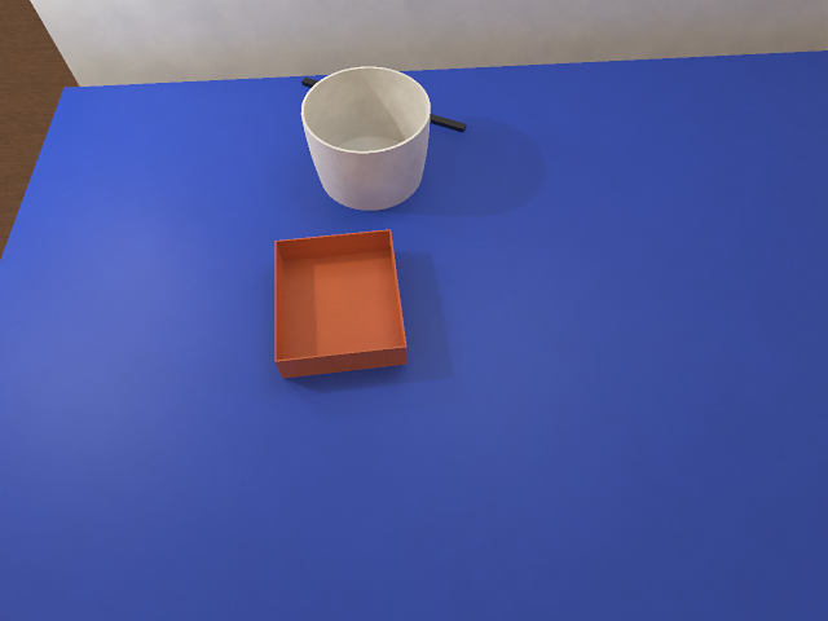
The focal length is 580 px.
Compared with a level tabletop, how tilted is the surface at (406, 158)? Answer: 88°
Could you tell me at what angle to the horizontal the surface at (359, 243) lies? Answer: 90°
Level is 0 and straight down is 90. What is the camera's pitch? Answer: 58°
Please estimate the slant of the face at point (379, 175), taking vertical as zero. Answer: 3°
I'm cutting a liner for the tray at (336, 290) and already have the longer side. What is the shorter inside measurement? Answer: 0.138 m
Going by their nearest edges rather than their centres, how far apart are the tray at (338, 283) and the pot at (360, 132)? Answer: 0.064 m
